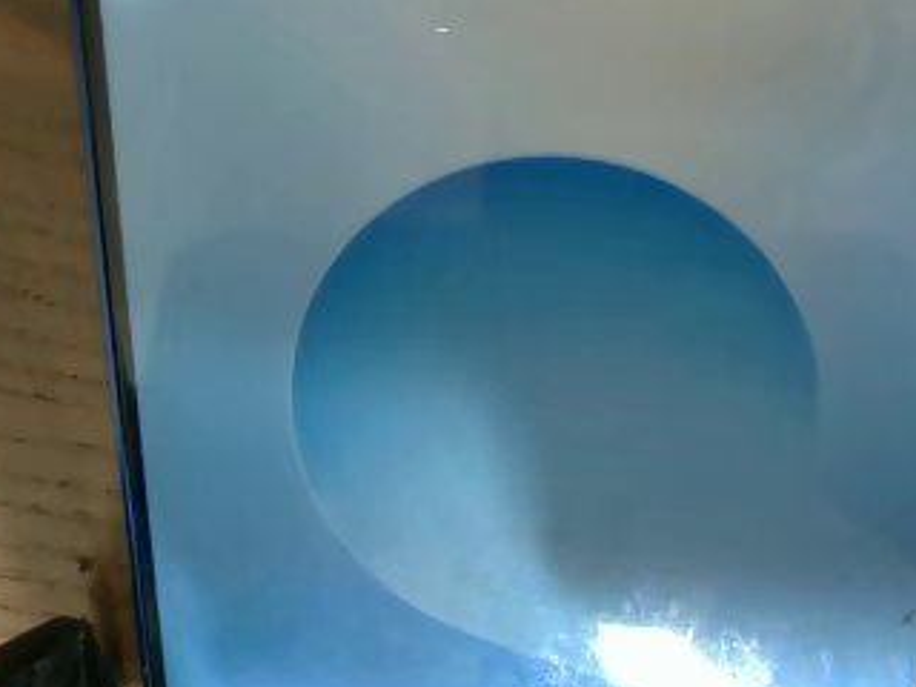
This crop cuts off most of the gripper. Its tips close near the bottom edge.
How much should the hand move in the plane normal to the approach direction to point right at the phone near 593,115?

Right: 0.1 inches, up: 2.2 inches.

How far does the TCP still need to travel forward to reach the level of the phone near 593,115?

0.2 inches.

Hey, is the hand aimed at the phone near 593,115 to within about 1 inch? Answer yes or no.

No.

